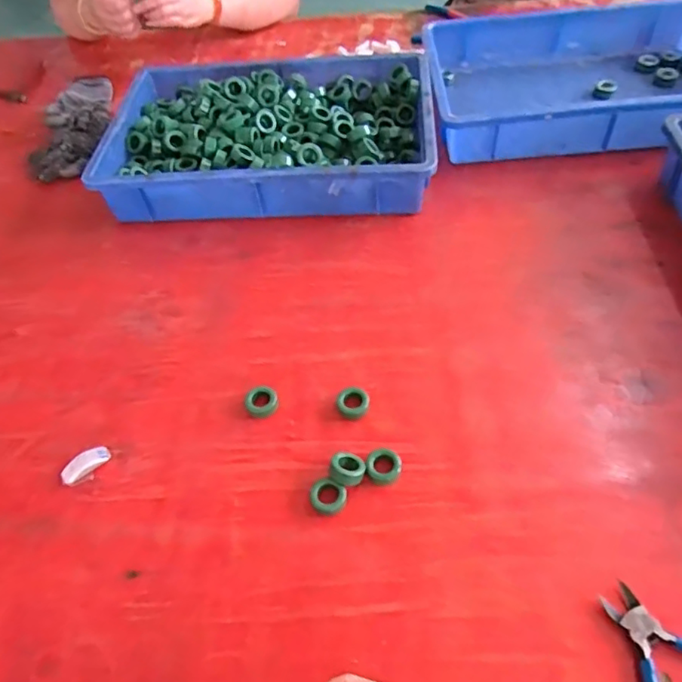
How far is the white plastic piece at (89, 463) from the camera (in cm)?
52.6
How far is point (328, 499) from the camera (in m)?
0.477
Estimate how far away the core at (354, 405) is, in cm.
54.0
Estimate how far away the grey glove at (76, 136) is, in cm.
89.4
